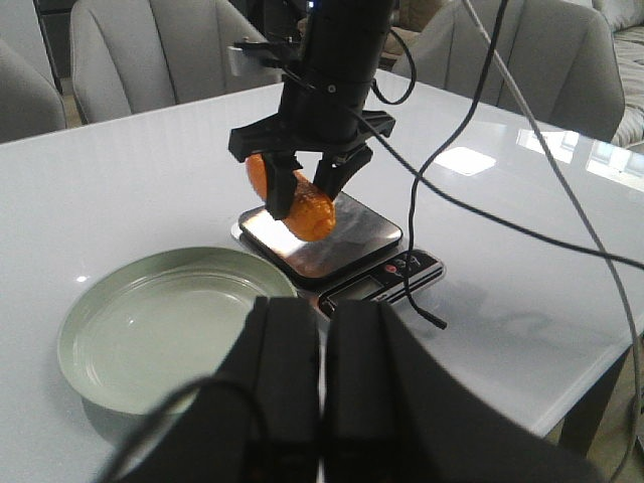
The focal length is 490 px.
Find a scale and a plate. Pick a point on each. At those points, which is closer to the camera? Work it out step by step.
Scale: at (356, 264), depth ≈ 48.1 cm
Plate: at (157, 326), depth ≈ 43.7 cm
Compare the depths: 43.7 < 48.1
Answer: plate
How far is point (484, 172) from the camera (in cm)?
71.9
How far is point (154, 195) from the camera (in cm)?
64.3
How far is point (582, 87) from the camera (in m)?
1.007
